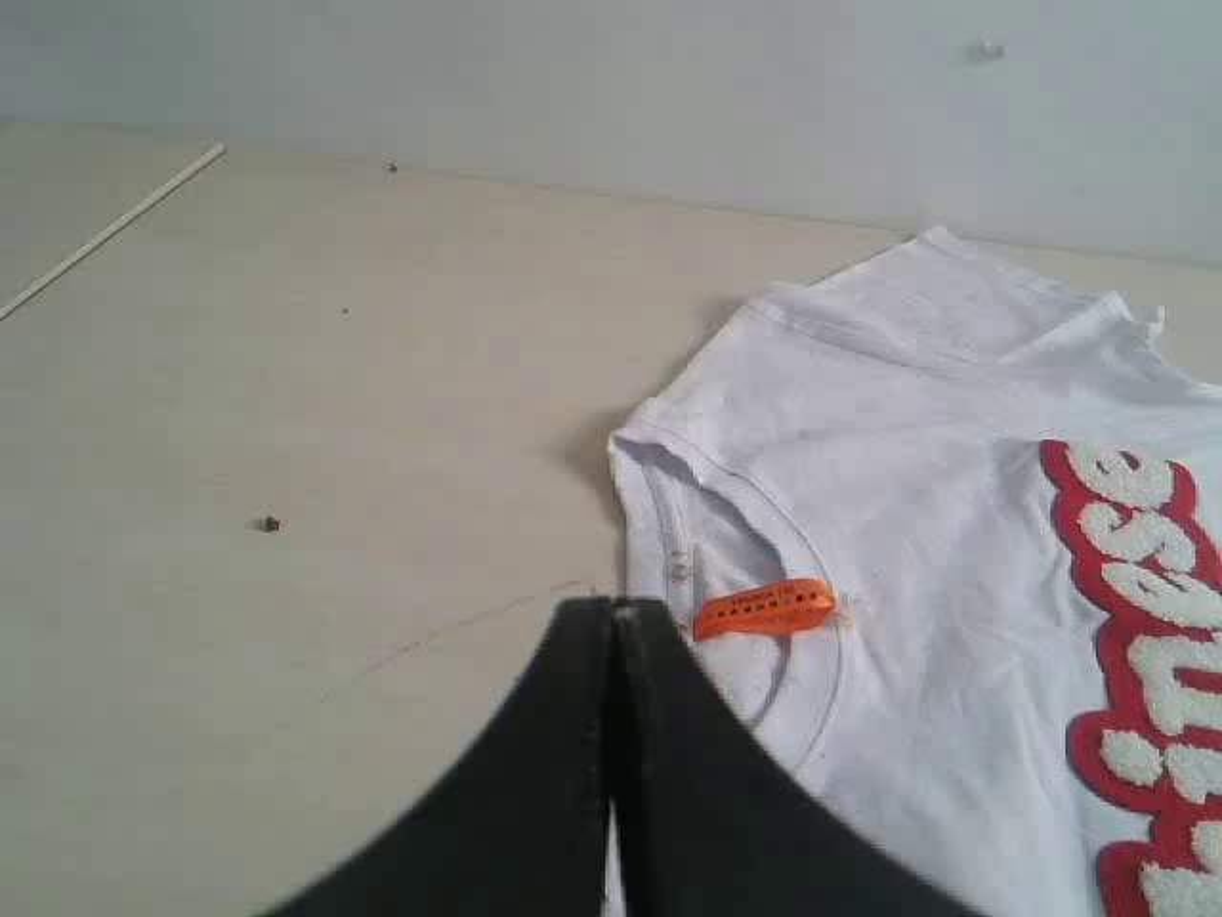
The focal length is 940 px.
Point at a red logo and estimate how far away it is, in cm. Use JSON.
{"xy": [1146, 669], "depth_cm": 34.4}
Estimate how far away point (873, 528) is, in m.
0.398
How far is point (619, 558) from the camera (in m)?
0.373
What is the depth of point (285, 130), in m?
0.667
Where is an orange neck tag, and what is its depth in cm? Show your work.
Pixel: (764, 608)
Edges: (756, 588), (769, 634)
Span in pixels = √((769 − 756)² + (634 − 588)²) = 48 px
Actual span ≈ 1.7 cm
Depth = focal length × actual span ÷ span in pixels = 940 × 1.7 ÷ 48 = 33.3 cm
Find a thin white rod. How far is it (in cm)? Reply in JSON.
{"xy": [105, 234], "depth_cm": 55.8}
